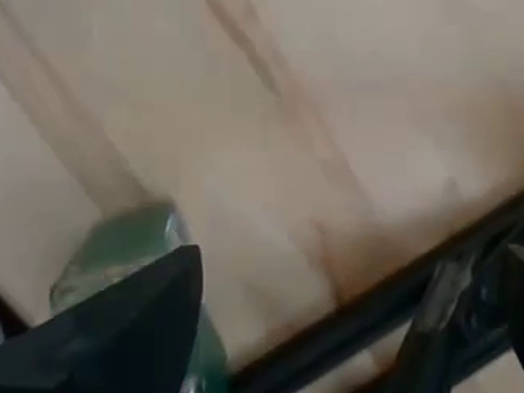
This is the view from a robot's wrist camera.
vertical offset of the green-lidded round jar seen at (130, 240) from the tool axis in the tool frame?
down: 4.6 centimetres
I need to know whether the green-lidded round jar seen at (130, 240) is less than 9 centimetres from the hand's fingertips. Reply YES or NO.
NO
